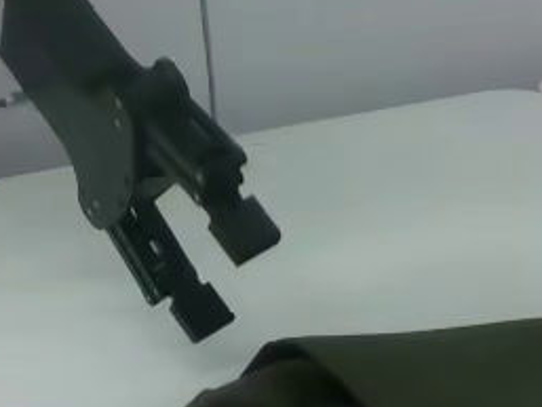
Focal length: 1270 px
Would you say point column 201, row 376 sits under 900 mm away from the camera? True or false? True.
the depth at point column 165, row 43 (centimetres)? Estimated at 83.5 cm.
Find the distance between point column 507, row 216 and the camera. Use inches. Roughly 25.5 in.
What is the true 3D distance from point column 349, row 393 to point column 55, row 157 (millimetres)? It comes to 414 mm.
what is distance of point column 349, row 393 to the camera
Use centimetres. Roughly 46.3 cm from the viewpoint.
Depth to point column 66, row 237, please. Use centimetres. It's 67.3 cm away.
